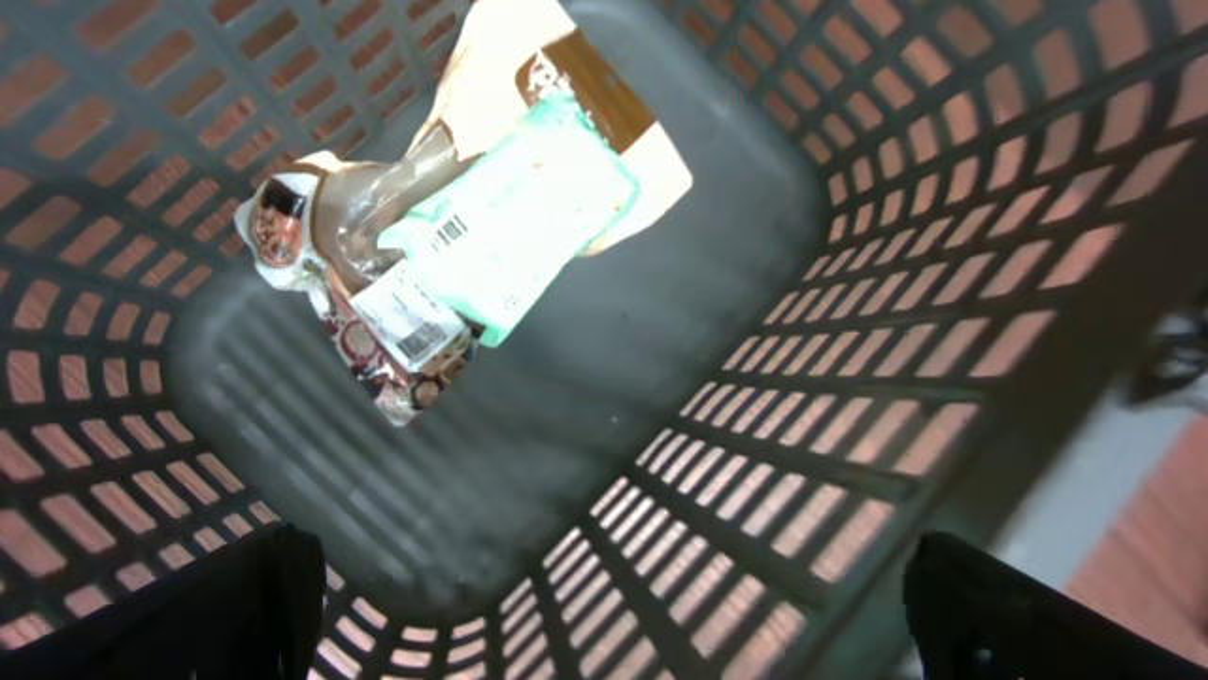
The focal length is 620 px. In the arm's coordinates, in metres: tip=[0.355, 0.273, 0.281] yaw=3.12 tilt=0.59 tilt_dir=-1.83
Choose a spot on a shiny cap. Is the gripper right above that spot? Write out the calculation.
Shiny cap: pixel (284, 214)
Going straight down, the gripper lands at: (529, 450)
Error right in the image ~ -0.127 m
Error up in the image ~ 0.117 m
Image right, in the arm's axes = (cos(yaw), sin(yaw)) = (cos(3.12), sin(3.12)) = (-1.000, 0.022)
Image up, in the arm's axes = (-sin(yaw), cos(yaw)) = (-0.022, -1.000)
Move = error right * image right + error up * image up = -0.127 * (-1.000, 0.022) + 0.117 * (-0.022, -1.000) = (0.124, -0.120) m
New position = tip + move = (0.355, 0.273) + (0.124, -0.120) = (0.479, 0.153) m
Length of the move = sqrt(0.124**2 + (-0.120)**2) = 0.173 m
Lined up (within 0.02 m)? 0.173 >= 0.02, so no
